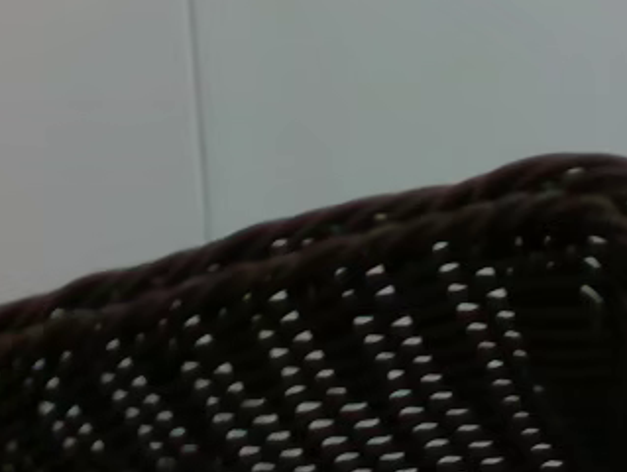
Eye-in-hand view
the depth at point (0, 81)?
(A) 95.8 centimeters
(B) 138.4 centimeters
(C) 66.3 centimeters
A
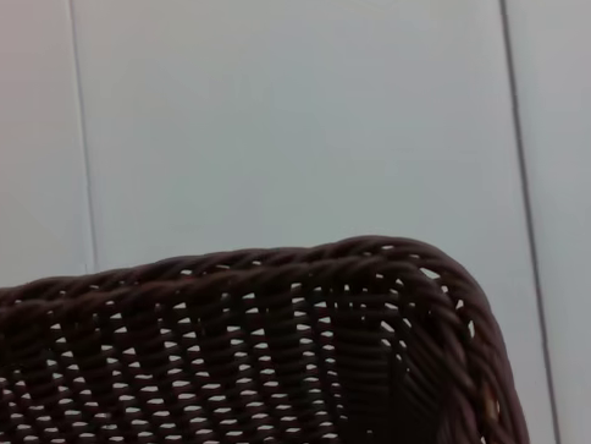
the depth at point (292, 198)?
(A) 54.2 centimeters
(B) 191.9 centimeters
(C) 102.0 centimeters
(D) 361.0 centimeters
A
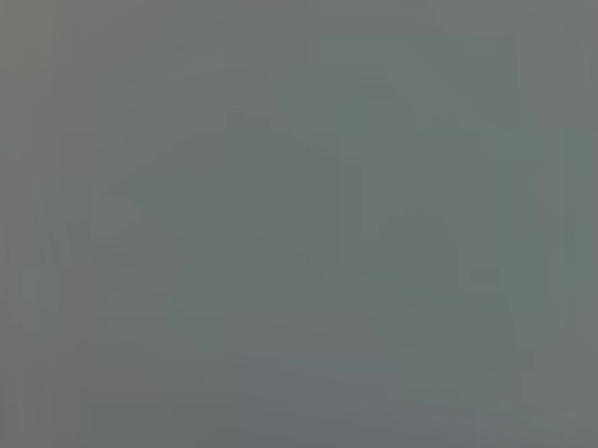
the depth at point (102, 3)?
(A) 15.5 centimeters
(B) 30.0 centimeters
B
